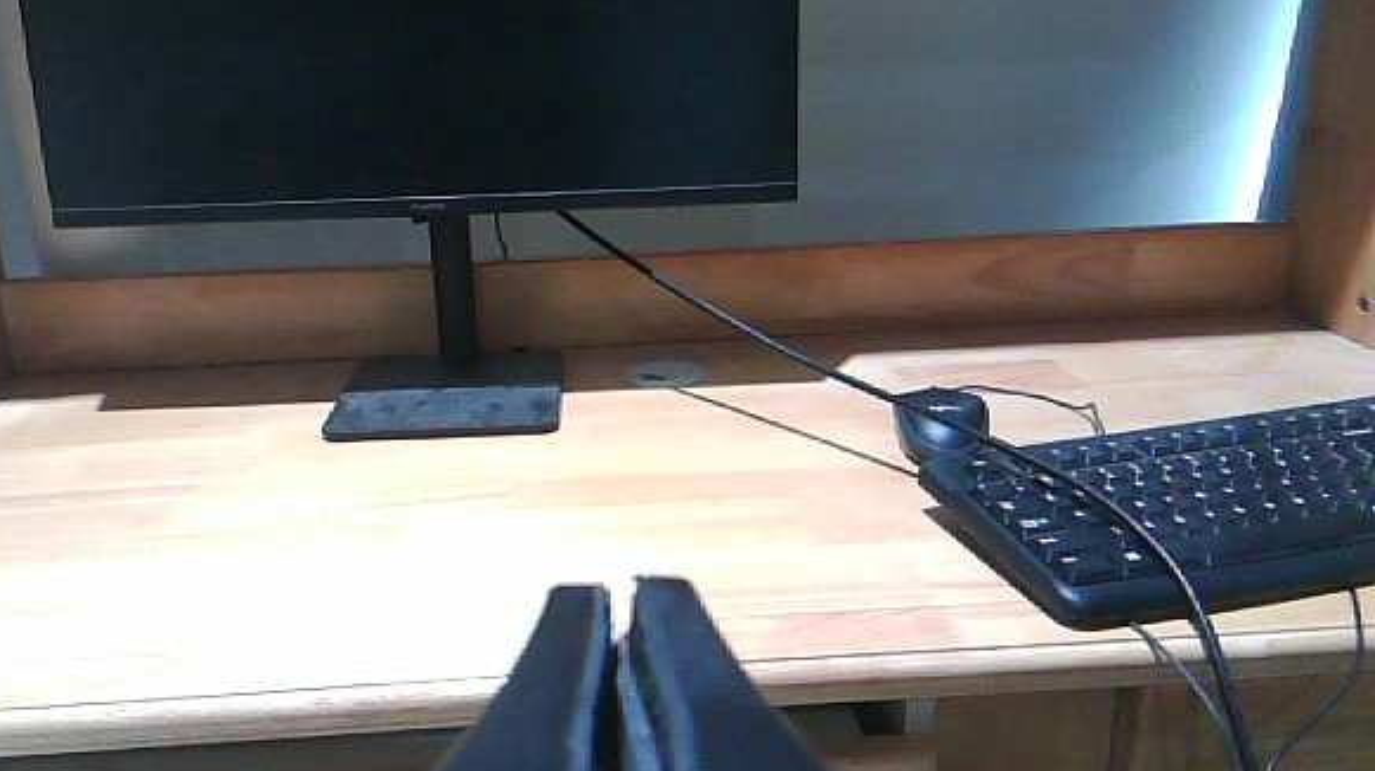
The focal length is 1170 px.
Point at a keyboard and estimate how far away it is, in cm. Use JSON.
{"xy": [1186, 509], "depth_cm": 65.4}
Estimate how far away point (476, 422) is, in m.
0.880
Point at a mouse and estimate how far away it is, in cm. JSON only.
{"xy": [947, 419], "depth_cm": 77.0}
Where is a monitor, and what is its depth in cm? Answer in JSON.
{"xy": [408, 22], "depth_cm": 84.5}
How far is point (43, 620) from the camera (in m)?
0.631
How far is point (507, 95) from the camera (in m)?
0.867
